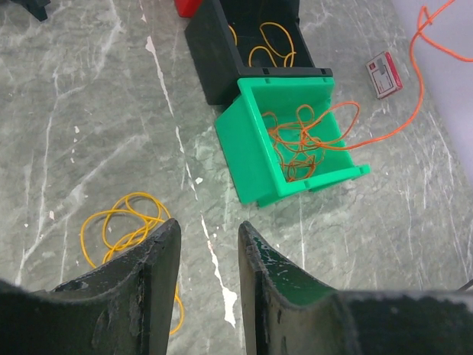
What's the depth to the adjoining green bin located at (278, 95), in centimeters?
35.9 cm
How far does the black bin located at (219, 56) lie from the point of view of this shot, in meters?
0.341 m
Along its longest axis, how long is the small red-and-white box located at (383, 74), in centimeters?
7.0 cm
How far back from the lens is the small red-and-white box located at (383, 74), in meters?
0.562 m
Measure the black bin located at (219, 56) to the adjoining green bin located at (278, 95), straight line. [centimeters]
7.5 cm
